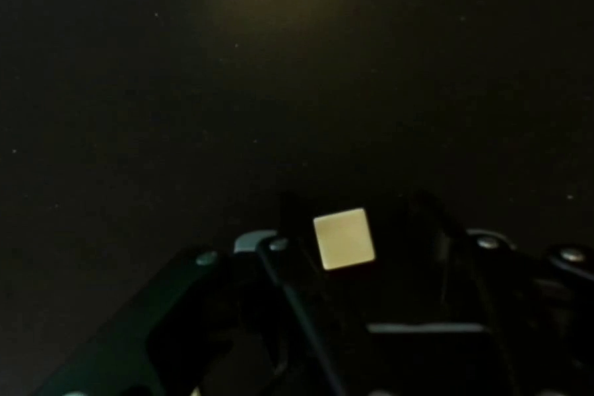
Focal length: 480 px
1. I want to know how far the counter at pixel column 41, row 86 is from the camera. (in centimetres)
about 18.6 centimetres
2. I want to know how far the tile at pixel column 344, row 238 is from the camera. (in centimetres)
about 17.5 centimetres
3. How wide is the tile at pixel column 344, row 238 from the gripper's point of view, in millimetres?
about 20 millimetres
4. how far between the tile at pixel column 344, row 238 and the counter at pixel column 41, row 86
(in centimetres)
about 12.8 centimetres
